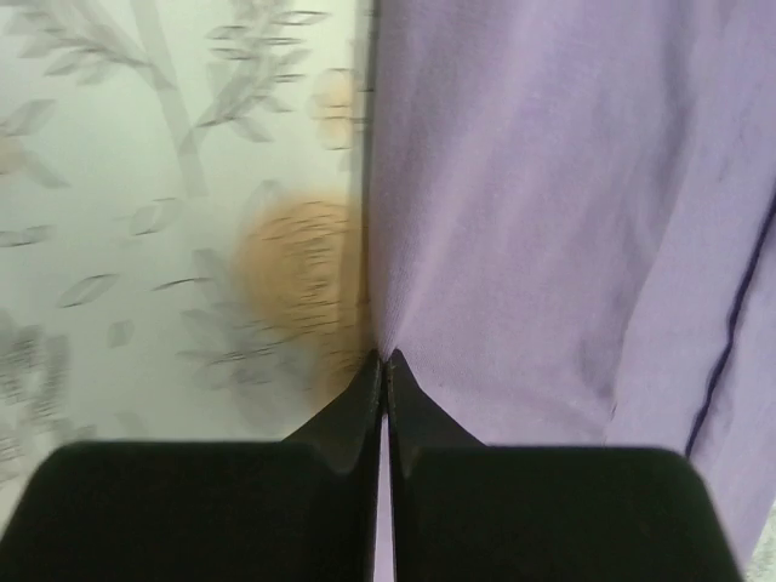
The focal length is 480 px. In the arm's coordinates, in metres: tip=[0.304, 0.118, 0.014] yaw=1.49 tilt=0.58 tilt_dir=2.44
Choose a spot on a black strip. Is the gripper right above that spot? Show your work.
Black strip: at (742, 291)
Spot straight below the gripper: (381, 353)
Error right in the picture ≈ 0.161 m
Error up in the picture ≈ 0.000 m
Picture right, in the arm's axes = (cos(yaw), sin(yaw)) = (cos(1.49), sin(1.49)) = (0.081, 0.997)
Picture up, in the arm's axes = (-sin(yaw), cos(yaw)) = (-0.997, 0.081)
Move = error right × picture right + error up × picture up = 0.161 × (0.081, 0.997) + 0.000 × (-0.997, 0.081) = (0.013, 0.161) m
Target = tip + move = (0.304, 0.118) + (0.013, 0.161) = (0.317, 0.279) m
Length of the move = √(0.013² + 0.161²) = 0.162 m
Lined up (within 0.02 m)? 0.162 ≥ 0.02, so no
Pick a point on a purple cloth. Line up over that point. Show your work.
Purple cloth: at (575, 175)
Spot straight below the gripper: (381, 353)
Error right in the picture ≈ 0.066 m
Error up in the picture ≈ 0.052 m
Picture right, in the arm's axes = (cos(yaw), sin(yaw)) = (cos(1.49), sin(1.49)) = (0.081, 0.997)
Picture up, in the arm's axes = (-sin(yaw), cos(yaw)) = (-0.997, 0.081)
Move = error right × picture right + error up × picture up = 0.066 × (0.081, 0.997) + 0.052 × (-0.997, 0.081) = (-0.046, 0.070) m
Target = tip + move = (0.304, 0.118) + (-0.046, 0.070) = (0.258, 0.188) m
Length of the move = √((-0.046)² + 0.070²) = 0.084 m
Lined up before moving (within 0.02 m)? 0.084 ≥ 0.02, so no
